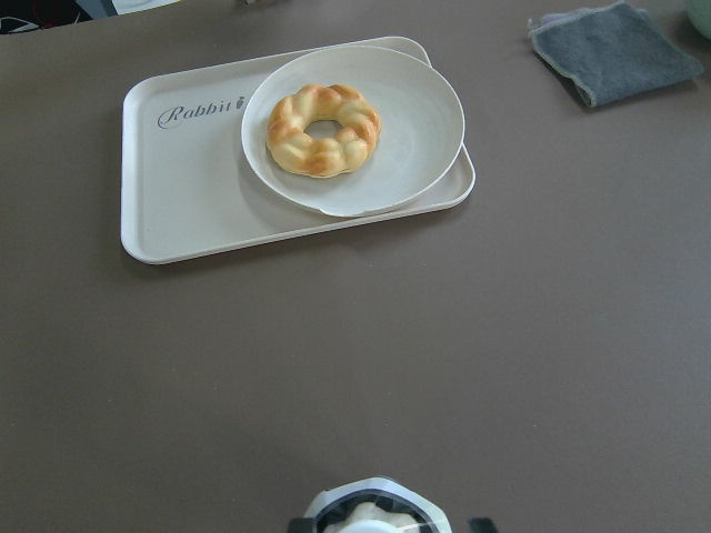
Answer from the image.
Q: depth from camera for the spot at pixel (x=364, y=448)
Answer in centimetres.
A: 35.5
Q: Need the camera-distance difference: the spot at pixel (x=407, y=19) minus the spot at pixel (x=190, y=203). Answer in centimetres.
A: 11.1
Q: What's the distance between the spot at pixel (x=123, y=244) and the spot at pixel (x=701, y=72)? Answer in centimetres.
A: 55.9
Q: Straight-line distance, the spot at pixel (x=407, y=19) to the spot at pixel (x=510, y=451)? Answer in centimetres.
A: 45.8
